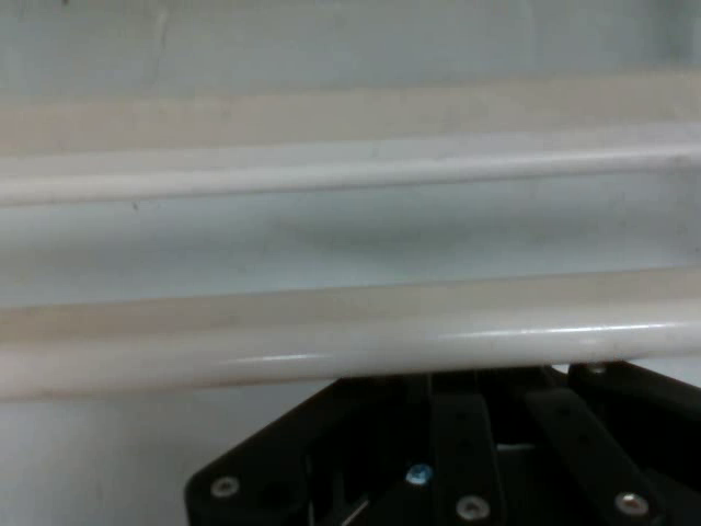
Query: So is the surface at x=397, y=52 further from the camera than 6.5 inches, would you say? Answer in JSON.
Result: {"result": true}
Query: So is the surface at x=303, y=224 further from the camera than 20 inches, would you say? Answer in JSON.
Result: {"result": false}
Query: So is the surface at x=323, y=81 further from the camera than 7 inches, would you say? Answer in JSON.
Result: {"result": true}
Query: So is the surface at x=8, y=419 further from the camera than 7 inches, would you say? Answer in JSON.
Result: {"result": true}
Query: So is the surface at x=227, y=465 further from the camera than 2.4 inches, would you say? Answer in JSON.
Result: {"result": true}
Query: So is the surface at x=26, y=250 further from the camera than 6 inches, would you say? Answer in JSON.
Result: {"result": true}
